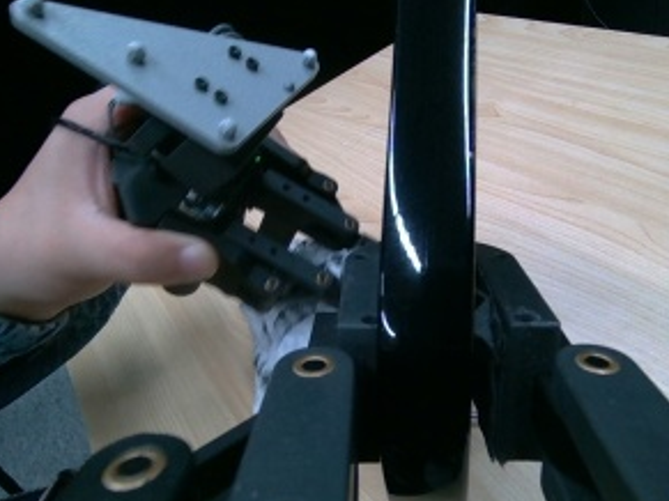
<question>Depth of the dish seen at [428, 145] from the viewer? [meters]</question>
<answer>roughly 0.077 m</answer>
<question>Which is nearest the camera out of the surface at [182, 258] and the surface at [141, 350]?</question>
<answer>the surface at [182, 258]</answer>
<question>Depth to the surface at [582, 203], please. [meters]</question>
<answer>roughly 0.337 m</answer>
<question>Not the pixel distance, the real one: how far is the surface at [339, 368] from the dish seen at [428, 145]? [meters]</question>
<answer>roughly 0.037 m</answer>
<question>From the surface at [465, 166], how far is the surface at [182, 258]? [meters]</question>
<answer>roughly 0.140 m</answer>
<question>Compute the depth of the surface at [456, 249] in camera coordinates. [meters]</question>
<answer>roughly 0.074 m</answer>
